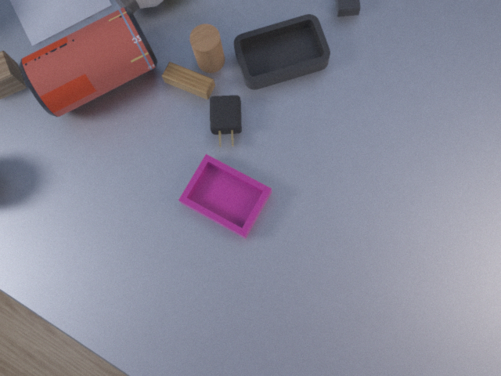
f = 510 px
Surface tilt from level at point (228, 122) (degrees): 2
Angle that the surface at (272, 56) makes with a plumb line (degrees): 90
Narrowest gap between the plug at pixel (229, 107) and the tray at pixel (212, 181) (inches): 0.6
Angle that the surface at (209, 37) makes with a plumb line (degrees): 90
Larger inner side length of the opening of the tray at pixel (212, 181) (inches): 2.5
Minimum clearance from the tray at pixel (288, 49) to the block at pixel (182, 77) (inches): 1.2
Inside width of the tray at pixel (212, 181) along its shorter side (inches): 1.6
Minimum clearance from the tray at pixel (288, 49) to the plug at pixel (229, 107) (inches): 0.7
